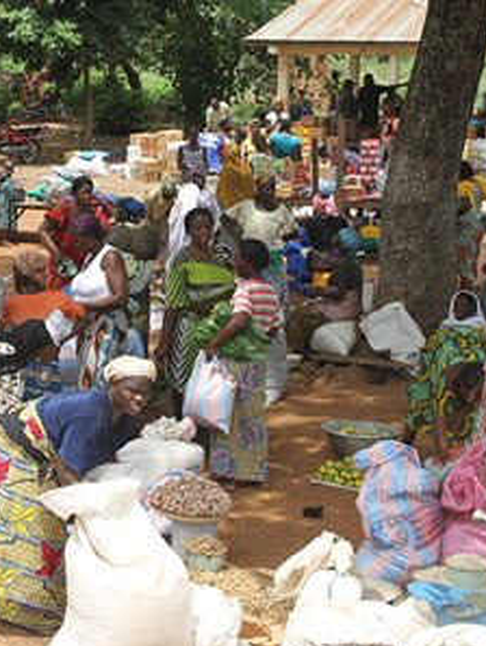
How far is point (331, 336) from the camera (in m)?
11.39
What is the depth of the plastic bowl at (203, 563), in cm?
685.5
